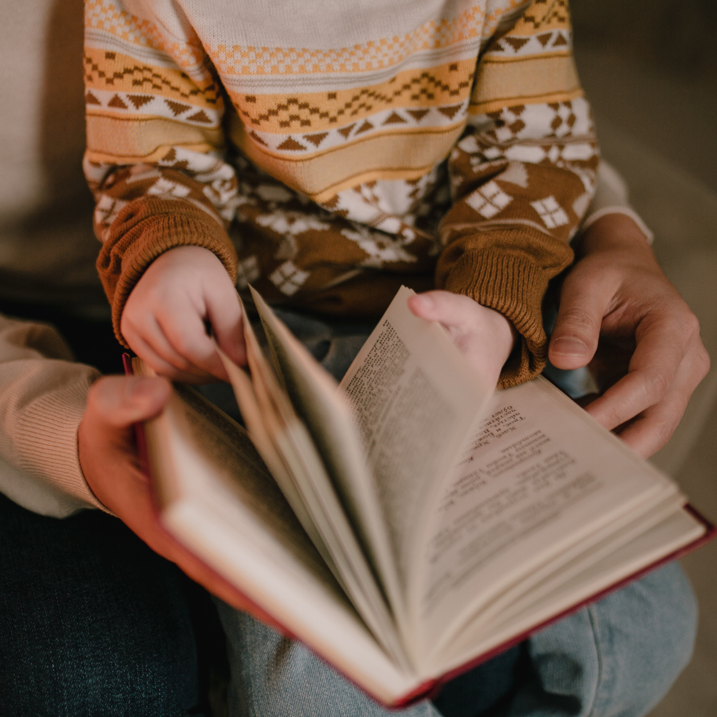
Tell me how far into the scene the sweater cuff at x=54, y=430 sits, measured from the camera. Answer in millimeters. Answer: About 346 millimeters.
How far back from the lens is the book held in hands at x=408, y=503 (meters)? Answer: About 0.236 meters.
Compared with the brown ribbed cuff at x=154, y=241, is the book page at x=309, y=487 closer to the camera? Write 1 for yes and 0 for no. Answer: 1
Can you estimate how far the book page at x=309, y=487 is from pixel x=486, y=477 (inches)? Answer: About 3.4 inches.
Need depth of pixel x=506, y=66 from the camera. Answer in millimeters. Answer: About 391 millimeters.
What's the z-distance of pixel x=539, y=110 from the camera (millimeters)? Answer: About 402 millimeters.
